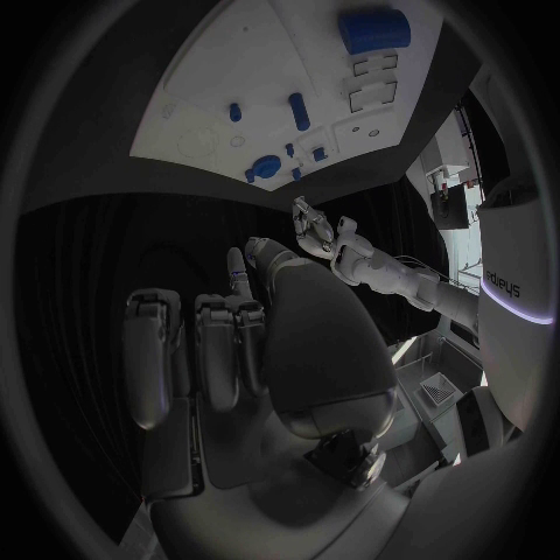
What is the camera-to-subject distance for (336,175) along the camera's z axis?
1.459 ft

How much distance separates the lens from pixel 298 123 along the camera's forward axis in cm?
14.0

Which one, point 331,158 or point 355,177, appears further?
point 355,177

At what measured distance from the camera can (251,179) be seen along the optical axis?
0.31 metres

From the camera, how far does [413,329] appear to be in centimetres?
100.5

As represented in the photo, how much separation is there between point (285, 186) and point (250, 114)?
0.32 meters

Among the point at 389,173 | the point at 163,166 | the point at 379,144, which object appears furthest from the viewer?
the point at 389,173

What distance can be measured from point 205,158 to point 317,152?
212 mm

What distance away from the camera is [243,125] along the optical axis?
172mm

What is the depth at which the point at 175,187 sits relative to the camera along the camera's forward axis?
262mm

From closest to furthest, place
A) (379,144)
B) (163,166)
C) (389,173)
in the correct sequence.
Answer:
(163,166) < (379,144) < (389,173)

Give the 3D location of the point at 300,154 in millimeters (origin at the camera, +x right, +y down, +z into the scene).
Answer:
(51, -210, 289)

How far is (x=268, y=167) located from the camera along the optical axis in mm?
288

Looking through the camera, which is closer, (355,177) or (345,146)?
(345,146)

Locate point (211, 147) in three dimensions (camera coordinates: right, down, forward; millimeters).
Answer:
(-99, -164, 199)

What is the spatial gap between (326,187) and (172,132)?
21.24 inches

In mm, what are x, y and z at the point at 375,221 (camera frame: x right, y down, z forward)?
(702, -331, 955)

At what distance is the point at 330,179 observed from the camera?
0.47 m

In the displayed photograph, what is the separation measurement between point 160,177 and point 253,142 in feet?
0.56

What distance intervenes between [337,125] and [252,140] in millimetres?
146

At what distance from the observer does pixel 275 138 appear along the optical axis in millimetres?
220

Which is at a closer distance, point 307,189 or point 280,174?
point 280,174

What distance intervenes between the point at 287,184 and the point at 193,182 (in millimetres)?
283
